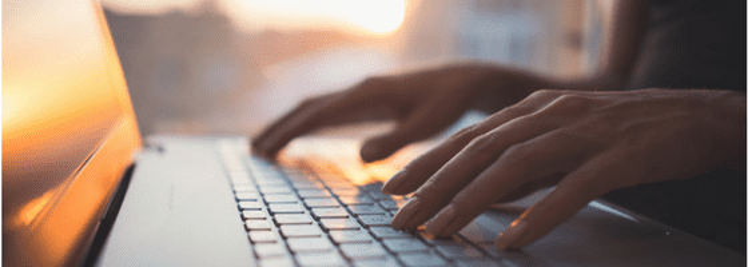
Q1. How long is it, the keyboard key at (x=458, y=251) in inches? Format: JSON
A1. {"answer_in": 0.7}

